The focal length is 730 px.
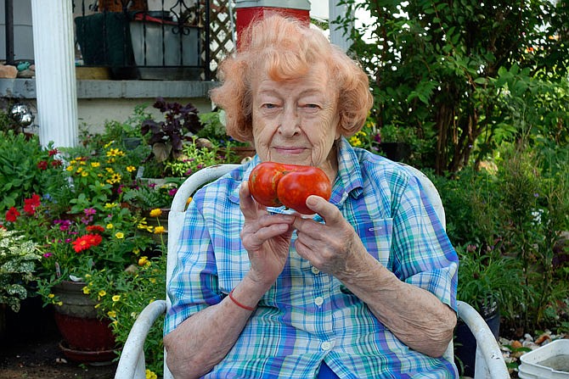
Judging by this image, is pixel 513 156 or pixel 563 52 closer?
pixel 513 156

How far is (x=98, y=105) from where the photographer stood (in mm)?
6473

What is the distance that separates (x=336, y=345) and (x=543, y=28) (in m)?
4.02

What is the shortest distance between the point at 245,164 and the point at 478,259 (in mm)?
1453

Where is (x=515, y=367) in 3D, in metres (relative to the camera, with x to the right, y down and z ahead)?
(1.03, 0.79, 3.25)

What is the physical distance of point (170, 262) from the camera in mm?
2227

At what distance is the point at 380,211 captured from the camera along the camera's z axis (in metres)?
2.07

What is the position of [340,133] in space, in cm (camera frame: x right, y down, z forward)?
(17, -17, 221)

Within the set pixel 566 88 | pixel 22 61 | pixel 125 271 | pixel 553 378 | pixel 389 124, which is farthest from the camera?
pixel 22 61

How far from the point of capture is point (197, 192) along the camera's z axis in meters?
2.16

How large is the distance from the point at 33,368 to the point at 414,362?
7.99 feet

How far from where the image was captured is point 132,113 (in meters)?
6.47

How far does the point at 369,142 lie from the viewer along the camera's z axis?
439 centimetres

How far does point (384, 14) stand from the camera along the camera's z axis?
170 inches

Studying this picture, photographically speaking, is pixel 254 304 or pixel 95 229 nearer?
pixel 254 304

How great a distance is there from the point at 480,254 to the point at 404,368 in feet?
6.05

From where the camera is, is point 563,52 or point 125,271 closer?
point 125,271

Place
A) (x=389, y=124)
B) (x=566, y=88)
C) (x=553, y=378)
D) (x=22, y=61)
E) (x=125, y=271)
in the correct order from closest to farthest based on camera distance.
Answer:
(x=553, y=378) < (x=125, y=271) < (x=566, y=88) < (x=389, y=124) < (x=22, y=61)

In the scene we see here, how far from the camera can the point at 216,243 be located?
2.06 m

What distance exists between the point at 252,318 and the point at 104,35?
18.7 feet

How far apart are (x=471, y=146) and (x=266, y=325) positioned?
10.6ft

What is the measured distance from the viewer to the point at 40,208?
13.1 ft

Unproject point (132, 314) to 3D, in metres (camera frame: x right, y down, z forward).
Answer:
(-0.59, 0.49, 2.87)
